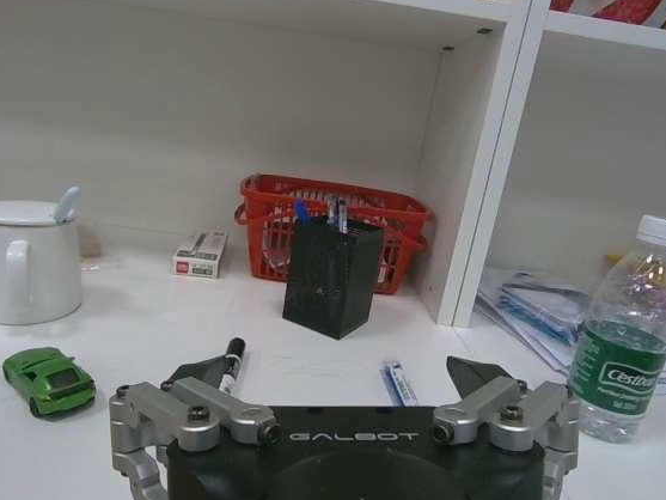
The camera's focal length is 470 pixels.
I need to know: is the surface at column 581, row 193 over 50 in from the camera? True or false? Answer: False
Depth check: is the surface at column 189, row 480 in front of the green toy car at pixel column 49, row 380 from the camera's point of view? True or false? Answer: True
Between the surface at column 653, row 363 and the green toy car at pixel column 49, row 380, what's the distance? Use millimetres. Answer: Roughly 422 mm
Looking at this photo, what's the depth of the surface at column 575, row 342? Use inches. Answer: Roughly 19.3 in
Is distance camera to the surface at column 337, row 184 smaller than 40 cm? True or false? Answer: False
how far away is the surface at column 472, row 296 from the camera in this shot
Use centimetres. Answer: Roughly 53.9 cm
